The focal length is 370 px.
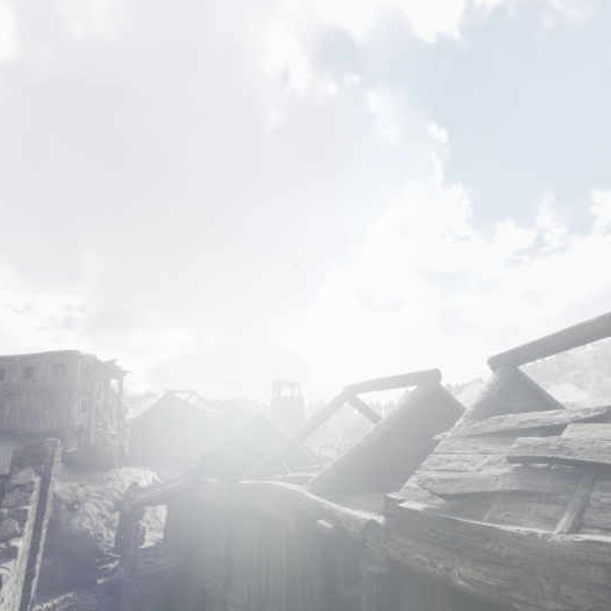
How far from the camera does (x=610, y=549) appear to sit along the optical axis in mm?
3086

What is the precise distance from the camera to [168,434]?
41507mm

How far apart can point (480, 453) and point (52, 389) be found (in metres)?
30.9

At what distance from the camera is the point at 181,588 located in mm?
14602

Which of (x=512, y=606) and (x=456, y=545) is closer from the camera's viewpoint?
(x=512, y=606)

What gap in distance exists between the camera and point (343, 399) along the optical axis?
14.6m

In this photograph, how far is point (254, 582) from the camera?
28.3 feet

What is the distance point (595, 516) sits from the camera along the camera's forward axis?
3.55m

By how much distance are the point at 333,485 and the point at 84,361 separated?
1086 inches

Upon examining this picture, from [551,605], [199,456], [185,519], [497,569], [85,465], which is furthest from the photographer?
[199,456]

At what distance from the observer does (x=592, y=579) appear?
3145 mm

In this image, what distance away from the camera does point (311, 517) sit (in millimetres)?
7032

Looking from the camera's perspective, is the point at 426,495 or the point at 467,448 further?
the point at 467,448

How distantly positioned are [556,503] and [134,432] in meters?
46.9

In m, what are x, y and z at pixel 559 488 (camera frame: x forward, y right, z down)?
(4.12, 3.01, 2.18)

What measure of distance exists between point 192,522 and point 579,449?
14.6 metres

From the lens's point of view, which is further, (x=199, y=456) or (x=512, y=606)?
(x=199, y=456)

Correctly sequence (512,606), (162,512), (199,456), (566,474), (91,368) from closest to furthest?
(512,606)
(566,474)
(162,512)
(91,368)
(199,456)

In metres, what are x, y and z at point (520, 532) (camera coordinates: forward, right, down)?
(3.78, 2.34, 2.49)

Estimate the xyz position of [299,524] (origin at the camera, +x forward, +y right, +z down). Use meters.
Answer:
(7.40, -0.11, 4.60)

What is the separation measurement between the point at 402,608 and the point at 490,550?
6.27 feet

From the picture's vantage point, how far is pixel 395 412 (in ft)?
32.2

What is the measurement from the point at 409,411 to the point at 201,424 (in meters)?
35.9
